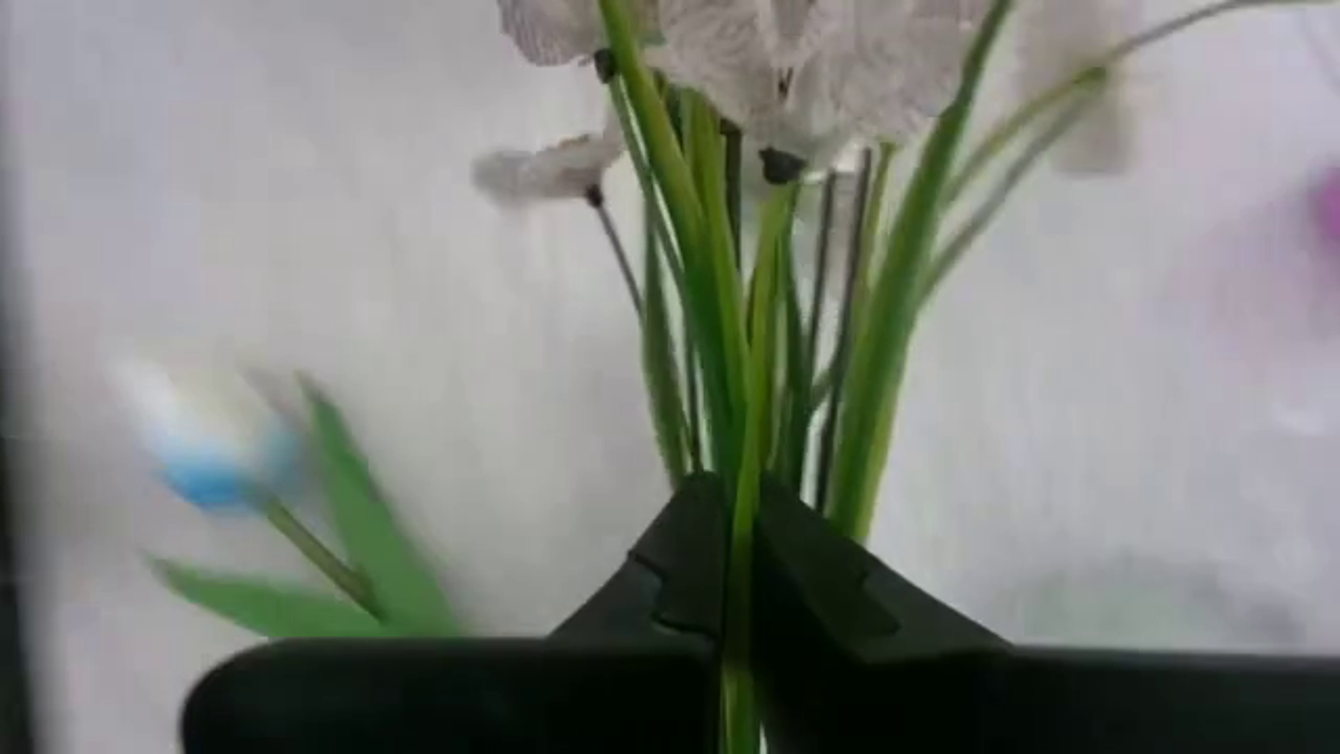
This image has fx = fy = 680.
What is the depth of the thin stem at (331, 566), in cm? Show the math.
Actual span: about 4.6 cm
Opposite edges: (260, 499), (378, 609)
Span in the image = sqrt((378 - 260)^2 + (609 - 499)^2) = 161 px
Depth = focal length * actual span / span in the image = 680 * 4.6 / 161 = 19.4 cm
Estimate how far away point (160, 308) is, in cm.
20.8
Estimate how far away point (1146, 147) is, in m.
0.259
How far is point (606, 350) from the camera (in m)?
0.220
